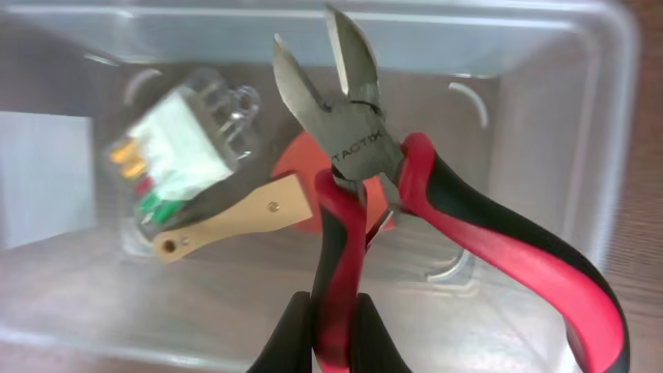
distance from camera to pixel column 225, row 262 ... 27.6 cm
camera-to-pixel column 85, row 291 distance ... 29.5 cm
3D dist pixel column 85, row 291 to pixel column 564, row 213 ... 39.7 cm
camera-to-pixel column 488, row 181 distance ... 24.4 cm
